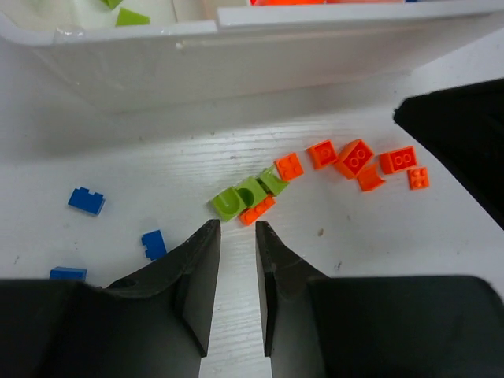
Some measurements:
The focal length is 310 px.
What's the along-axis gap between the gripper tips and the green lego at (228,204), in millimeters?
approx. 31 millimeters

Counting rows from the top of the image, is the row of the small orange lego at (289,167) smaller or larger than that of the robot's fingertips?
smaller

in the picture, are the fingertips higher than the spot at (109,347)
yes

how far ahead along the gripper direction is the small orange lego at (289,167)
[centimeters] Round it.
approx. 6 centimeters

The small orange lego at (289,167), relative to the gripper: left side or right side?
right

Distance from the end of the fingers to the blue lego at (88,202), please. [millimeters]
approx. 88 millimeters

